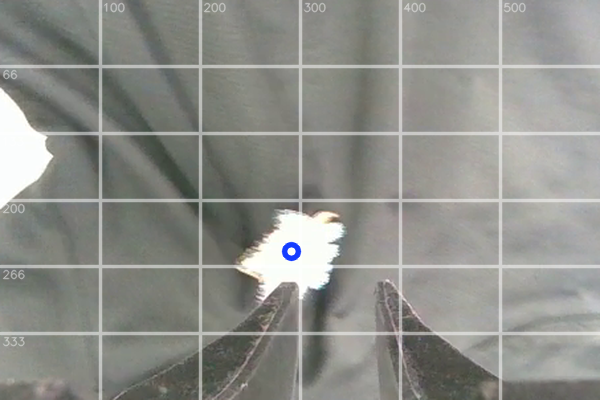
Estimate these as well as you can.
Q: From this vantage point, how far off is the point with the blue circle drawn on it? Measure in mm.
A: Approximately 189 mm.
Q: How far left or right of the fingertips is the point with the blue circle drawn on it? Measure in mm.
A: Left 18 mm.
